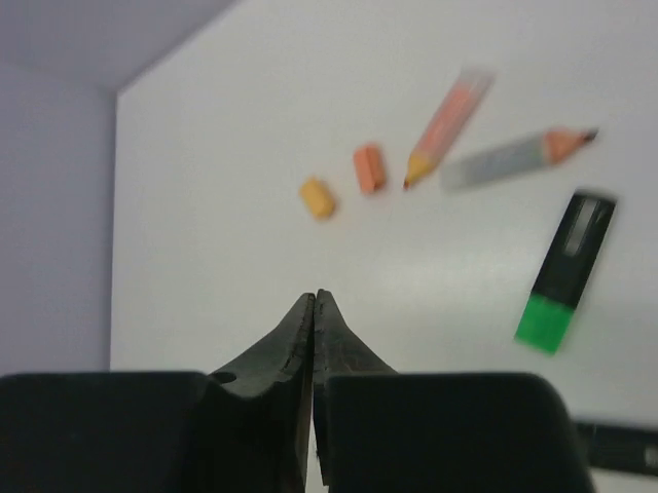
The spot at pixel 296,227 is 0.0 cm above the work surface.
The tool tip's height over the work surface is 18.7 cm.
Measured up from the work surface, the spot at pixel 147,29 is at 4.7 cm.
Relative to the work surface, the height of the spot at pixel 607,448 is 1.5 cm.
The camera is 30.0 cm above the work surface.
